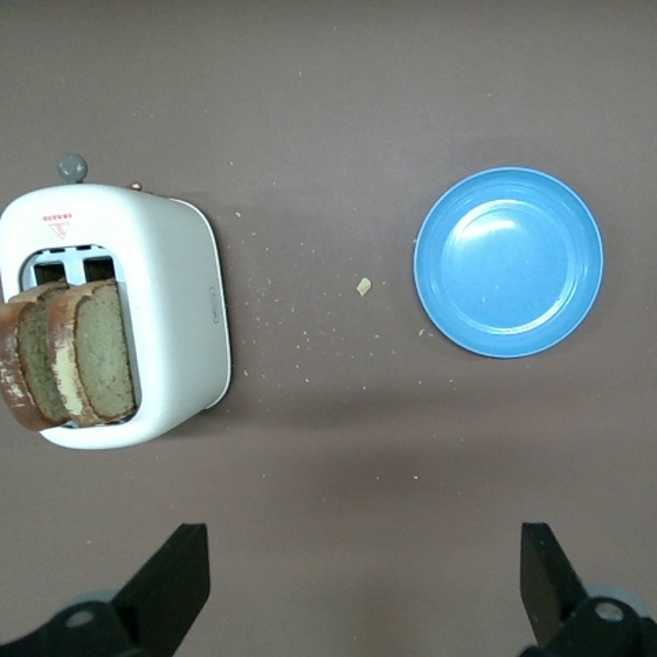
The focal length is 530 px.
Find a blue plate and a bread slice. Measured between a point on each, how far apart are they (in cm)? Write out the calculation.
Blue plate: pixel (509, 242), depth ~ 57.1 cm
Bread slice: pixel (86, 329), depth ~ 38.5 cm
Difference across the image ~ 35.9 cm
Depth difference = 57.1 - 38.5 = 18.6 cm
Distance = sqrt(difference across the image**2 + depth difference**2) = sqrt(35.9**2 + 18.6**2) = 40.4 cm
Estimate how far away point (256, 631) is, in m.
0.644
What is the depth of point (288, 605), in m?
0.639
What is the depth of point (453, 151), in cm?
56.8
